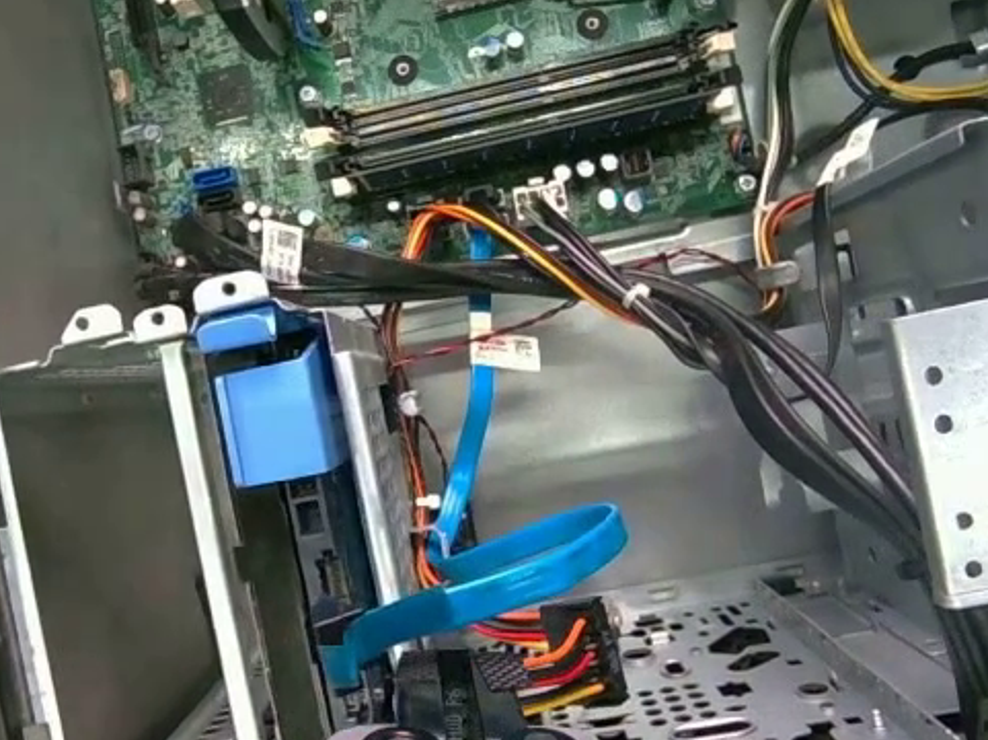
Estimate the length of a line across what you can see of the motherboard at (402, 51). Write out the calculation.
Real size ≈ 24.4 cm
Edge pixels: (109, 68), (730, 34)
Apparent size = √((730 − 109)² + (68 − 34)²) = 622 px
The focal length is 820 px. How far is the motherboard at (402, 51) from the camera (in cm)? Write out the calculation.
Distance from the camera = focal length × real size / apparent size = 820 × 24.4 / 622 = 32.2 cm
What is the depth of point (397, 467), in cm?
24.5
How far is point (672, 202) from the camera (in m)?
0.313
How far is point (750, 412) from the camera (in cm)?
21.7
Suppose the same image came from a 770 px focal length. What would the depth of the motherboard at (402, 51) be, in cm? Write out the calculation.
Distance from the camera = focal length × real size / apparent size = 770 × 24.4 / 622 = 30.2 cm
